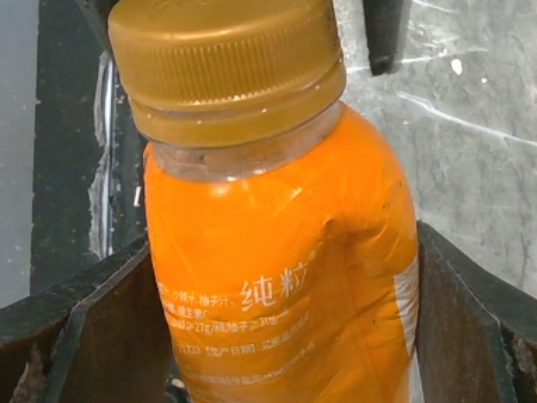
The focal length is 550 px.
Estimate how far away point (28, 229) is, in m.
0.332
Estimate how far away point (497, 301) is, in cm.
9.1
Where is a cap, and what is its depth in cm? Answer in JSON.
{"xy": [227, 51], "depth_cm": 8.1}
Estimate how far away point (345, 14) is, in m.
0.296
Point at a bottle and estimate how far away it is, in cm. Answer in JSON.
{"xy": [281, 219], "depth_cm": 9.3}
